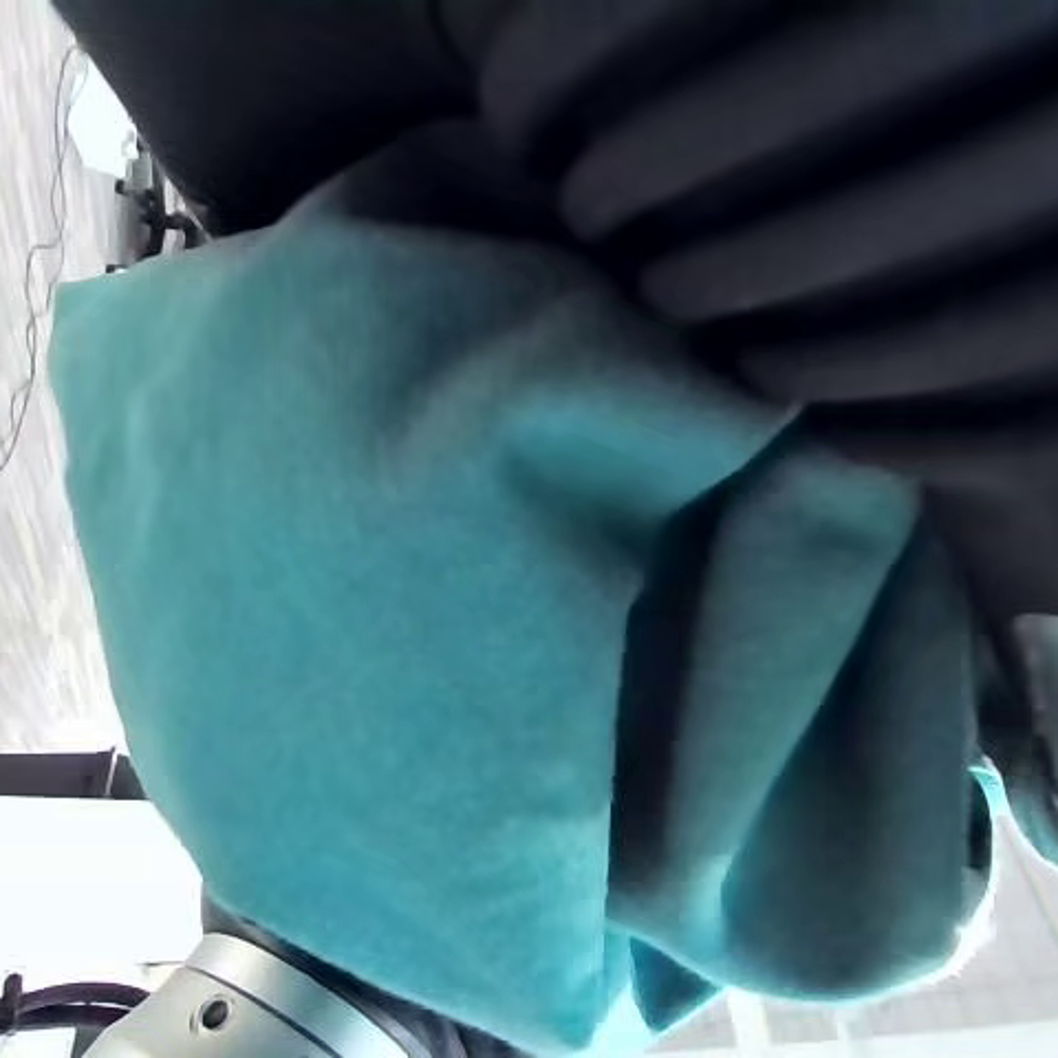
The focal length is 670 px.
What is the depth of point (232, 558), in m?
0.073
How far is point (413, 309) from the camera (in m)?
0.063
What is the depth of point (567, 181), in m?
0.057
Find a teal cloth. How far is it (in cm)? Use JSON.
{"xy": [545, 688], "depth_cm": 6.9}
